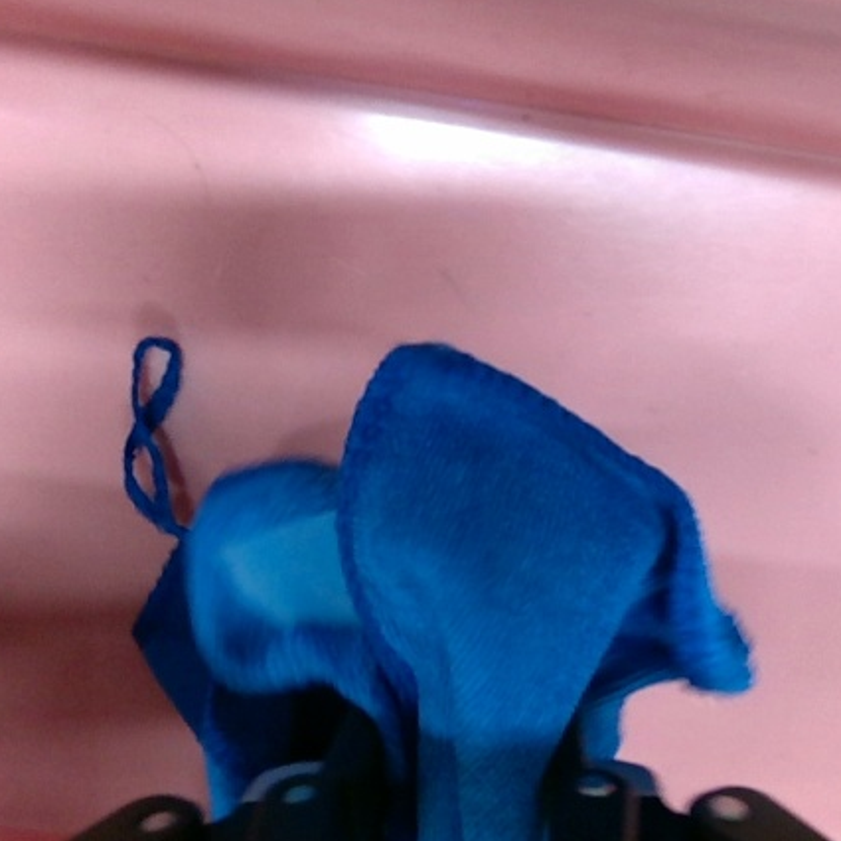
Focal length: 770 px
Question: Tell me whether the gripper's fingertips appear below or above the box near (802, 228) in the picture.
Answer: Below

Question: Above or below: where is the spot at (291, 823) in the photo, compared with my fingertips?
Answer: Below

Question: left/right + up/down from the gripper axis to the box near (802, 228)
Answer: 7.6 cm right, then 10.8 cm up

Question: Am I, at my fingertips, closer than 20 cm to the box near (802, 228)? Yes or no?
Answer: Yes

